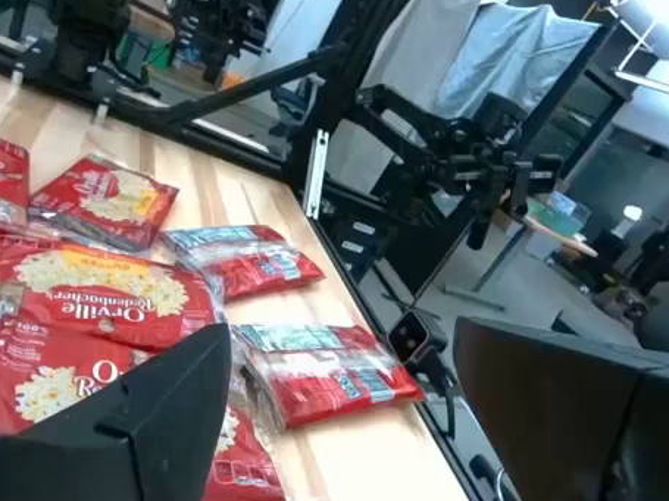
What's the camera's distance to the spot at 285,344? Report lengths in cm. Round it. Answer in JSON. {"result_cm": 39}
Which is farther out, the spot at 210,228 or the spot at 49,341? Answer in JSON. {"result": "spot at 210,228"}
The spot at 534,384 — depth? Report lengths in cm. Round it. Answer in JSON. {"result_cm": 8}
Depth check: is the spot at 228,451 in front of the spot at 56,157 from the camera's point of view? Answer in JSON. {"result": true}
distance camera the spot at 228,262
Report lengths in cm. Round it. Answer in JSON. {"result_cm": 43}
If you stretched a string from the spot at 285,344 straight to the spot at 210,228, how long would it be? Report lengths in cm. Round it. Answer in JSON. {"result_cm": 16}
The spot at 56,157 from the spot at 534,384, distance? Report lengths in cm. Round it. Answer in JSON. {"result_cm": 49}
